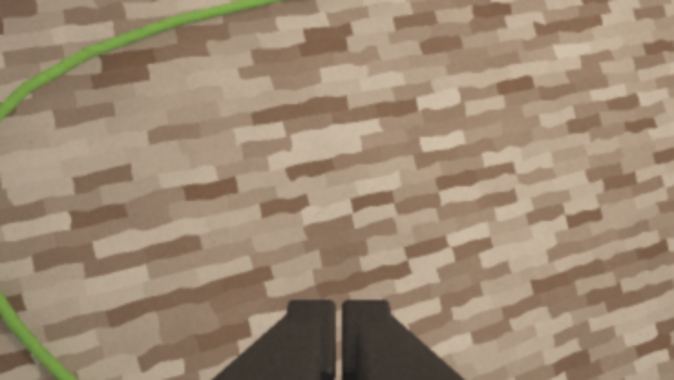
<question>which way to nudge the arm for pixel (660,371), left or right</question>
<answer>right</answer>
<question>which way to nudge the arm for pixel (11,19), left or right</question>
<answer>left</answer>
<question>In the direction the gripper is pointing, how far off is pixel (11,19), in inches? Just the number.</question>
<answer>7.9</answer>
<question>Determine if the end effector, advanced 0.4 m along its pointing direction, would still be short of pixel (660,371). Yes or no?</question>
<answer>No.</answer>
